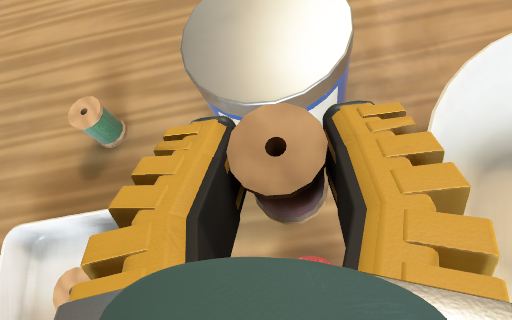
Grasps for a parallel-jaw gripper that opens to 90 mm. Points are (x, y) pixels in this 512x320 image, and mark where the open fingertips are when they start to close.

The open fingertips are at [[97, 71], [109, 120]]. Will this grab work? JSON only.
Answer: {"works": false, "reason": "finger_hits_object"}

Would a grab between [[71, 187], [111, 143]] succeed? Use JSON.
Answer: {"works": false, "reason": "finger_hits_object"}

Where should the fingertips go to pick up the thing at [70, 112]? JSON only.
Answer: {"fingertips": [[86, 148], [123, 106]]}

